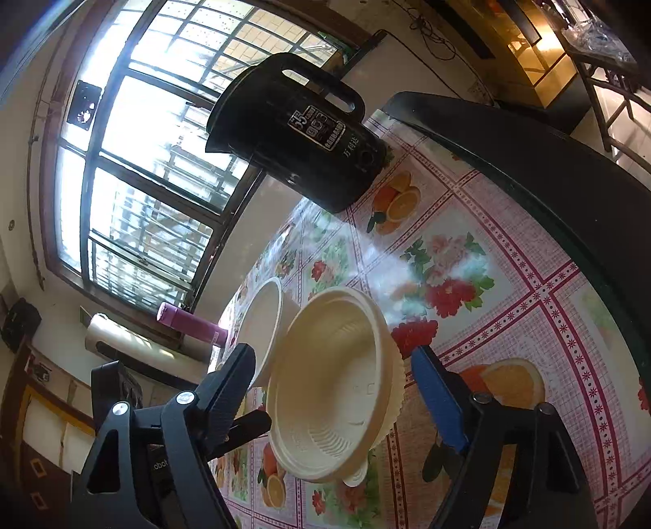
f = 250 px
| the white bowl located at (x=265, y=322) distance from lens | 13.7 in. |
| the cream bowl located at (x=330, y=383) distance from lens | 8.6 in. |
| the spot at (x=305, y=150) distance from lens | 11.5 in. |
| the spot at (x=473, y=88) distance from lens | 32.7 in. |
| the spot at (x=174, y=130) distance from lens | 39.5 in. |
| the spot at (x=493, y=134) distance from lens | 6.3 in. |
